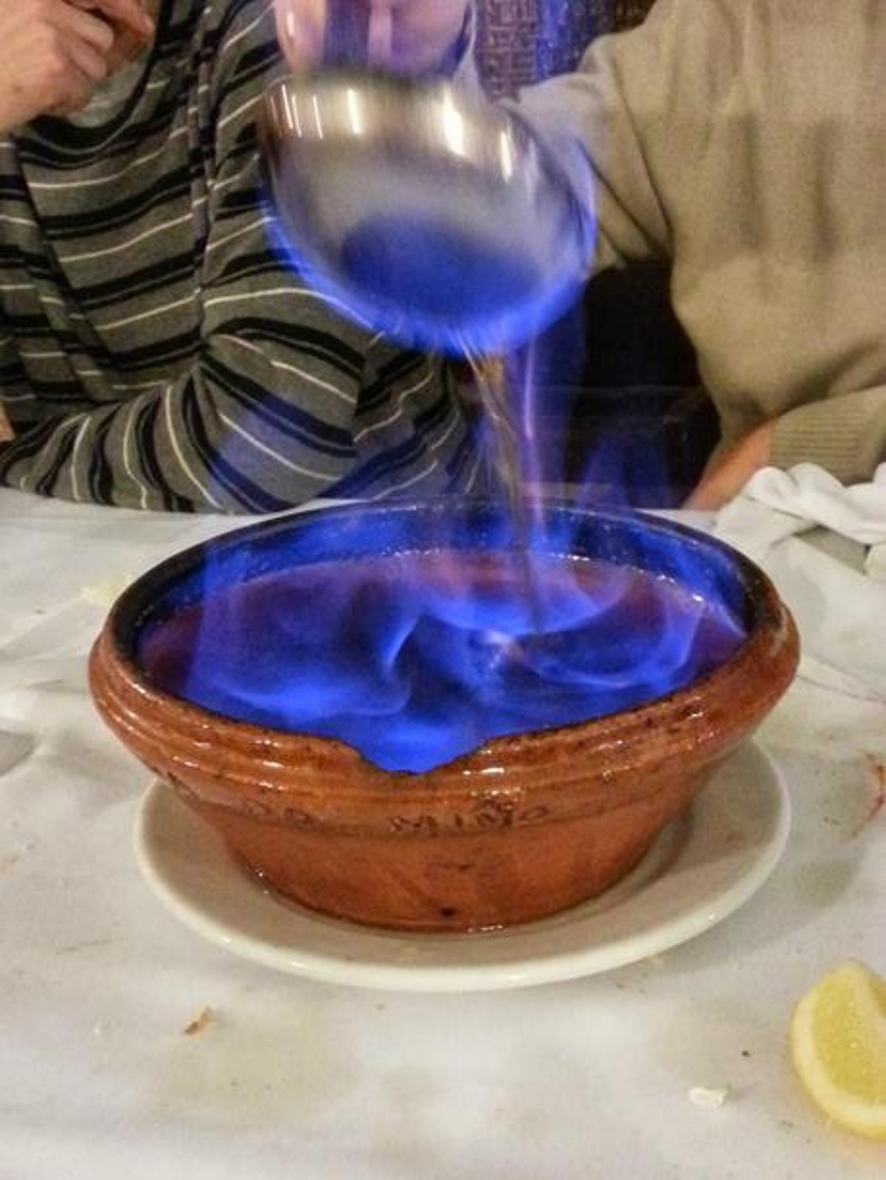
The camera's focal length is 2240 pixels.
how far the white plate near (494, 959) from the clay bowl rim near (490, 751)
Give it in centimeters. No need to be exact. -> 8
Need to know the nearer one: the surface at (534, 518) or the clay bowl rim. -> clay bowl rim
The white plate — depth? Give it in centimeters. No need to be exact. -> 74
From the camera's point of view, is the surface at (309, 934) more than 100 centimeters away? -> No
